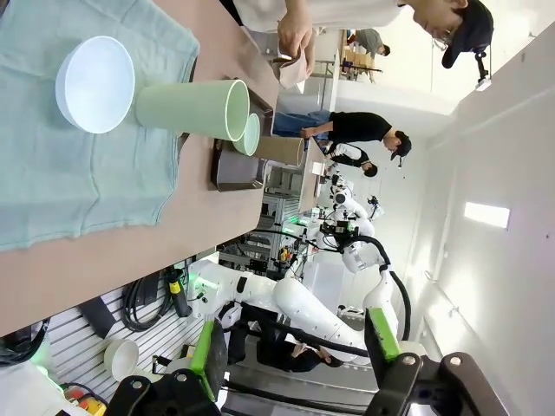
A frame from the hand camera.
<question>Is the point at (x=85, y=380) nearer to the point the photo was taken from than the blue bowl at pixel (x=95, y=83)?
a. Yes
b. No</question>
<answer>b. No</answer>
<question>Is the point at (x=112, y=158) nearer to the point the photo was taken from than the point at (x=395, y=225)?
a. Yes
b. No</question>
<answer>a. Yes</answer>
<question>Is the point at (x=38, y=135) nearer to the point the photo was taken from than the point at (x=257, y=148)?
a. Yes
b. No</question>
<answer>a. Yes</answer>
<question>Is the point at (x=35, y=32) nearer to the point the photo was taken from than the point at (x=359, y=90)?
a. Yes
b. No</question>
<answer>a. Yes</answer>
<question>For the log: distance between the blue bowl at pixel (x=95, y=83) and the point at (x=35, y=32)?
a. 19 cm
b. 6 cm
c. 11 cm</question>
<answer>c. 11 cm</answer>
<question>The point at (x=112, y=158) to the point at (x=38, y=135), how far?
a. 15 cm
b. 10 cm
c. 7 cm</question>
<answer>a. 15 cm</answer>
